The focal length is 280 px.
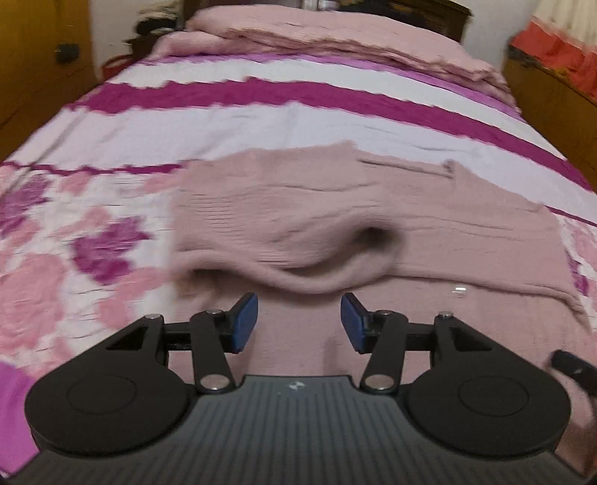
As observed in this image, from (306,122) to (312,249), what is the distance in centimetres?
27.3

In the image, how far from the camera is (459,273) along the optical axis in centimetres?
22.4

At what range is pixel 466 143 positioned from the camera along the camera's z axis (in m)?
0.45

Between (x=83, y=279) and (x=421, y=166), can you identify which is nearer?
(x=83, y=279)

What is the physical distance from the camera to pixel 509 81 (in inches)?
59.26

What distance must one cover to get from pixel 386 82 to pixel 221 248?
73.9cm

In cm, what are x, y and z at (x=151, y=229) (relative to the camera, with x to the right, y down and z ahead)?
(-13.7, -0.4, 23.6)

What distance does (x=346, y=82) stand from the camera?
636mm

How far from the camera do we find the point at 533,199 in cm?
35.6

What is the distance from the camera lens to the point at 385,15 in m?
1.22

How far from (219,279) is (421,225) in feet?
0.66

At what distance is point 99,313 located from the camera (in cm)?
17.2

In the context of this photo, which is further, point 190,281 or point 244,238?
point 244,238

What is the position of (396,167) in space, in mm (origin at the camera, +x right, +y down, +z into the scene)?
(130, -87, 344)

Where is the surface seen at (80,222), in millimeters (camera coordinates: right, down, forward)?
(-236, -12, 235)

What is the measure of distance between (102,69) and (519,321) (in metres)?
2.26

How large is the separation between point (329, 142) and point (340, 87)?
0.31m

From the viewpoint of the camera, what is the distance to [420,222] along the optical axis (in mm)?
269

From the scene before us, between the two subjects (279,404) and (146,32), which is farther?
(146,32)

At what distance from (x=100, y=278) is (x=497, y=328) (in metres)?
0.35

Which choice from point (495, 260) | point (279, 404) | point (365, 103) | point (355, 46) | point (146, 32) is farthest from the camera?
point (146, 32)

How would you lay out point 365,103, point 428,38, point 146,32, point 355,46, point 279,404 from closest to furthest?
point 279,404 → point 365,103 → point 355,46 → point 428,38 → point 146,32

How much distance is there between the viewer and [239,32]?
809 millimetres
